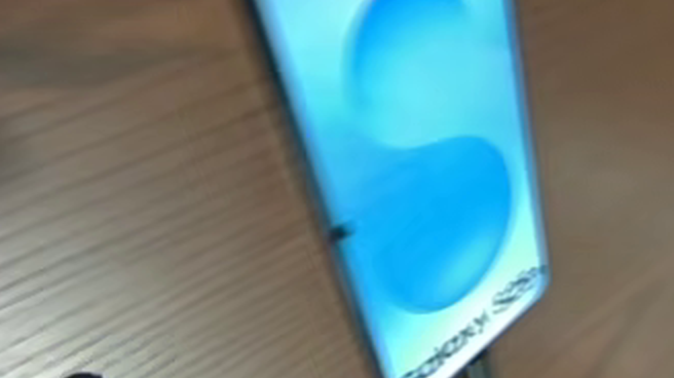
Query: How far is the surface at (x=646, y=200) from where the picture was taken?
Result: 0.292 m
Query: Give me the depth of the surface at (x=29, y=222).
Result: 0.135 m
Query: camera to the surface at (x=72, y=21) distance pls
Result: 0.129 m
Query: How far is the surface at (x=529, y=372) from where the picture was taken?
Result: 0.268 m
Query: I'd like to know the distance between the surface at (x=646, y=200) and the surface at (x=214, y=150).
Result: 0.219 m
